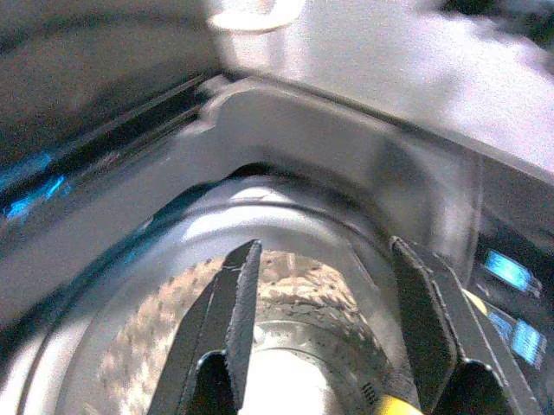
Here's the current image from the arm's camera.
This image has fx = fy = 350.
The estimated depth of the point at [34, 157] from the camera is 28 centimetres.
From the viewpoint of this photo, the point at [143, 287] is 41 centimetres away.
Along the camera's viewing axis, the point at [133, 210] is 36 centimetres out.
Between the point at [54, 211] and the point at [196, 85], the distance is 18 centimetres.
The distance between the lens and the point at [192, 72] is 36 centimetres.
Measured from the camera, the point at [54, 211] is 29 centimetres away.
